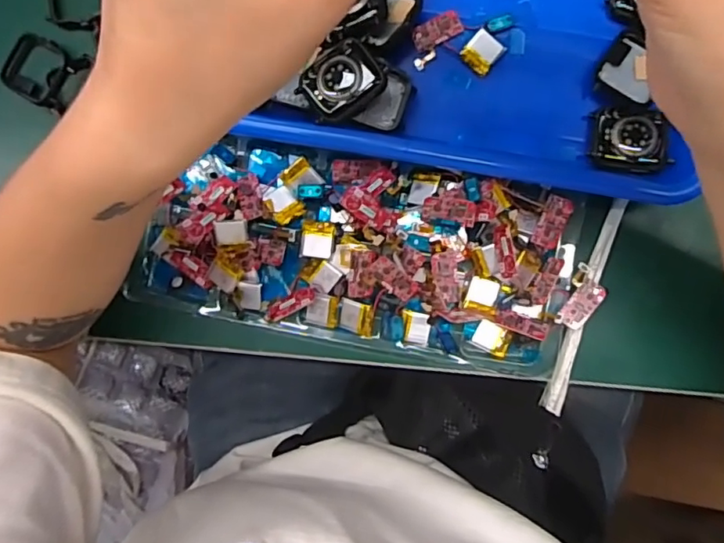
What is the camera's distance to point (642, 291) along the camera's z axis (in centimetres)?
33.4

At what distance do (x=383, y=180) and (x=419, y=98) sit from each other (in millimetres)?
51

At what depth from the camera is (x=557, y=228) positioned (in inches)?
12.39

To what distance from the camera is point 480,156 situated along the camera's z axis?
329 mm

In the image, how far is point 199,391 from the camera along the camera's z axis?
55.7 cm

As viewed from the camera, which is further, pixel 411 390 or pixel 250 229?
pixel 411 390

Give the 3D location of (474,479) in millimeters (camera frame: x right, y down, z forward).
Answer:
(88, 161, 437)

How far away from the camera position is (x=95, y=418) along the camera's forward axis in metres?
0.889

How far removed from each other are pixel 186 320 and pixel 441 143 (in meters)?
0.190

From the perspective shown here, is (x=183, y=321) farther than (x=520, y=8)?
Yes

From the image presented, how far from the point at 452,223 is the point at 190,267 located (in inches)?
6.12

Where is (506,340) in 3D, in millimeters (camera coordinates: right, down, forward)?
(85, 40, 326)

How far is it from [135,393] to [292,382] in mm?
486

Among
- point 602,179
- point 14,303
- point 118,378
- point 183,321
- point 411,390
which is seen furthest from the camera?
point 118,378

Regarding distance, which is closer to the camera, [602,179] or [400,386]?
[602,179]

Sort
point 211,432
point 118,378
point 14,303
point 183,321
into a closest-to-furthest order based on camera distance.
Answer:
point 14,303
point 183,321
point 211,432
point 118,378

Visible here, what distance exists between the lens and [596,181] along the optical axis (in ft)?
1.044

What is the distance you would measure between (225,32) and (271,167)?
20.4 cm

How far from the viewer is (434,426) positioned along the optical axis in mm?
446

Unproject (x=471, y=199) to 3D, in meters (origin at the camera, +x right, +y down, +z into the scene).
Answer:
(0.061, -0.040, 0.308)

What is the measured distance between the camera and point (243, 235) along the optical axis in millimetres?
332

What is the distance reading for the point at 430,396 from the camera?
0.452 m
